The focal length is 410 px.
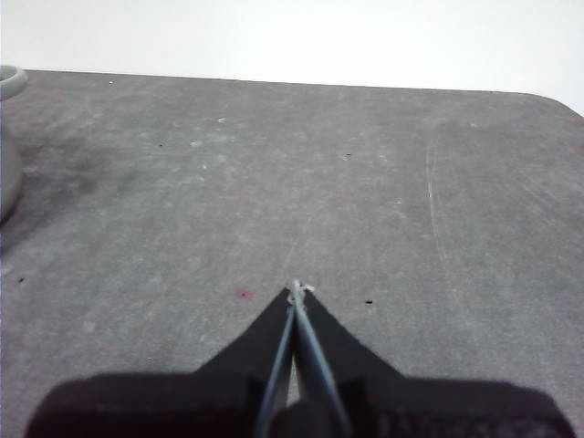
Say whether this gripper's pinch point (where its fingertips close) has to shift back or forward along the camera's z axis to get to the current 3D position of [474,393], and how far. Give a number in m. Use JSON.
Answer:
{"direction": "back", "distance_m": 0.067}

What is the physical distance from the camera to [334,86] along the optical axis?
2.364 ft

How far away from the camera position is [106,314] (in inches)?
10.78

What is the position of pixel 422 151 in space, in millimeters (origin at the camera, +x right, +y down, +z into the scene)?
(152, -81, 507)

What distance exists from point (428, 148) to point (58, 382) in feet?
1.478

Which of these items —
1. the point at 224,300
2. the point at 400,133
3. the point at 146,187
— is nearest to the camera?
the point at 224,300

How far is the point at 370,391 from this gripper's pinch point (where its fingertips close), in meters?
0.068

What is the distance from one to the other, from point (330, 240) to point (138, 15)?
54.8cm

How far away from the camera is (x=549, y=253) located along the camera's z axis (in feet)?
1.146

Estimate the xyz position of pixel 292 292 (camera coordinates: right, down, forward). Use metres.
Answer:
(-0.002, 0.023, 0.127)

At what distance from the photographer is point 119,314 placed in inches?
10.80

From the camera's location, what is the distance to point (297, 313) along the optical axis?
10.9 centimetres

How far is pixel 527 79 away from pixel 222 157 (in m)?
0.545

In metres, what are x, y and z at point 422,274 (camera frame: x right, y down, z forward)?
(0.096, 0.044, 0.320)

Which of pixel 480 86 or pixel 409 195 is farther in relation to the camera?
pixel 480 86

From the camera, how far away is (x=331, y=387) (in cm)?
7.7

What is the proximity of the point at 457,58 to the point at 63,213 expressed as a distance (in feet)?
2.041

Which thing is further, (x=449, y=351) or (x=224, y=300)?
(x=224, y=300)

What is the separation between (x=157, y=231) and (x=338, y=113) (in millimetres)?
354

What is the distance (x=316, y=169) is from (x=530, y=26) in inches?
18.24

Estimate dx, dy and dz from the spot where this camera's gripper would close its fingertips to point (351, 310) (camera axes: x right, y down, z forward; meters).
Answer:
(0.035, 0.035, 0.163)

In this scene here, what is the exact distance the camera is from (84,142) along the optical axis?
48.8cm

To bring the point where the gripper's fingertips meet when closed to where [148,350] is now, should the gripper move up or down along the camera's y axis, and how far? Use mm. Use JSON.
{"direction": "down", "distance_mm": 52}

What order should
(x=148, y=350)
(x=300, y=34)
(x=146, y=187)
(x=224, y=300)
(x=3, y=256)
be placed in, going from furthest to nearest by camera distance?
1. (x=300, y=34)
2. (x=146, y=187)
3. (x=3, y=256)
4. (x=224, y=300)
5. (x=148, y=350)

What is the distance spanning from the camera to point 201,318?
275 millimetres

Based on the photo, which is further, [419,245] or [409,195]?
[409,195]

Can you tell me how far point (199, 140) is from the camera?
50.8cm
